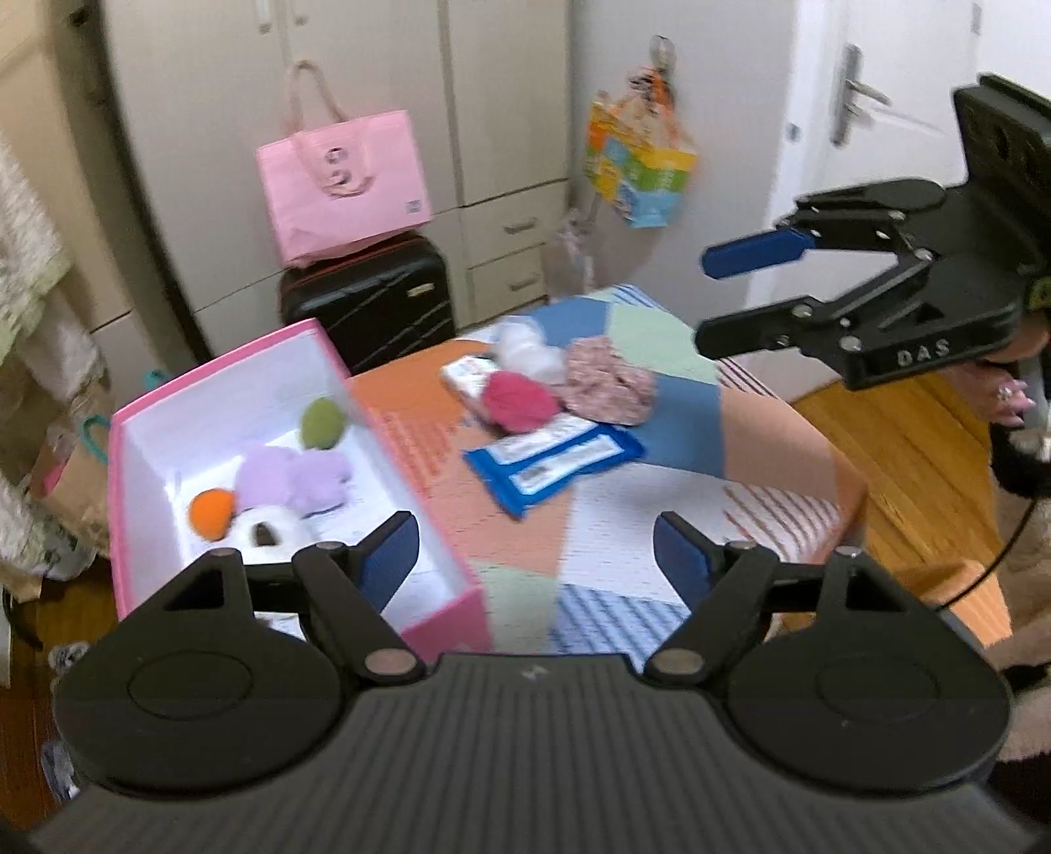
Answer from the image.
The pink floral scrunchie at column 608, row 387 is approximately 8.8cm in width.
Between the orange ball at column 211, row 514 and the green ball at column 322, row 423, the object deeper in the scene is the green ball.
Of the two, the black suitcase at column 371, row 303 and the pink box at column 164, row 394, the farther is the black suitcase.
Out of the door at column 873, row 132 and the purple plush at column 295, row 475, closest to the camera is the purple plush.
